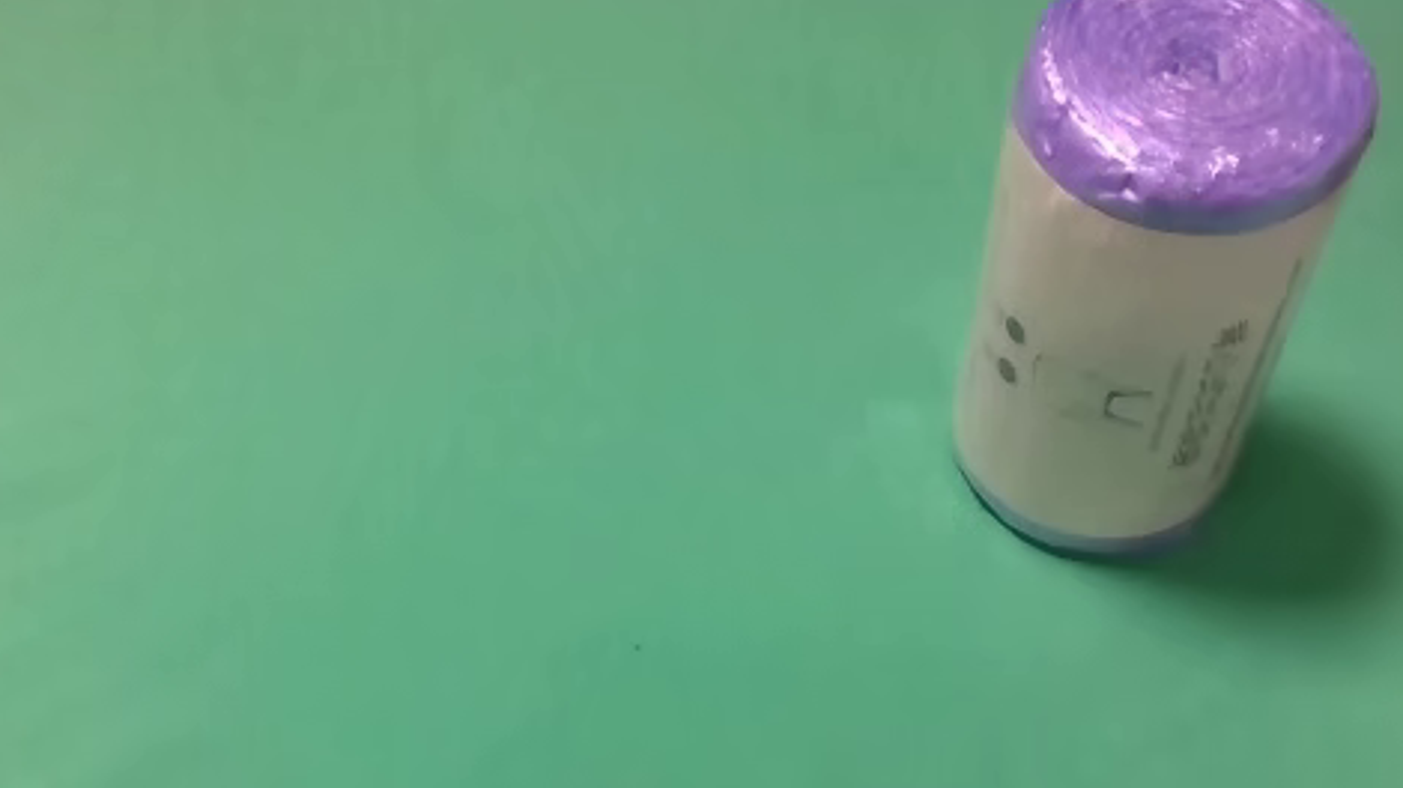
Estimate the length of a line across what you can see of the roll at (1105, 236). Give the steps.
True span ~ 6.2 cm
Endpoints: (994, 190), (1291, 315)
Span in pixels = sqrt((1291 - 994)**2 + (315 - 190)**2) = 322 px
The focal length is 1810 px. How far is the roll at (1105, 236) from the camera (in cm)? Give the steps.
Depth = focal length * true span / span in pixels = 1810 * 6.2 / 322 = 34.9 cm
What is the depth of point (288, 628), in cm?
40.4
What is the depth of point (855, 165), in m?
0.475
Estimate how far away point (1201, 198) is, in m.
0.321
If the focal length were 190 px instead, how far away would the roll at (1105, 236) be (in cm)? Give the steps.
Depth = focal length * true span / span in pixels = 190 * 6.2 / 322 = 3.7 cm
